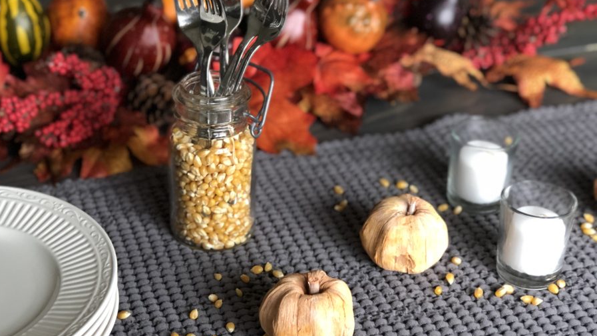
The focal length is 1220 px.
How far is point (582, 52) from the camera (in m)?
1.24
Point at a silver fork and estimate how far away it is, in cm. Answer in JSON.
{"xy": [259, 23], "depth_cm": 88.8}
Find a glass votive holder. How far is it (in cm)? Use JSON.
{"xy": [534, 233], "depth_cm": 87.5}
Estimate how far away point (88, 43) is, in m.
1.12
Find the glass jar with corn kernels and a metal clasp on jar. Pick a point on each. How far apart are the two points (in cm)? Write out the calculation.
Glass jar with corn kernels: pixel (211, 167), depth: about 90.4 cm
Metal clasp on jar: pixel (264, 106), depth: about 90.0 cm
Gap in the image plane: about 5.9 cm
Depth gap = 90.4 - 90.0 = 0.4 cm
Straight-line distance = sqrt(gap in the image plane^2 + depth gap^2) = sqrt(5.9^2 + 0.4^2) = 5.9 cm
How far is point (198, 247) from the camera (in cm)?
94.1
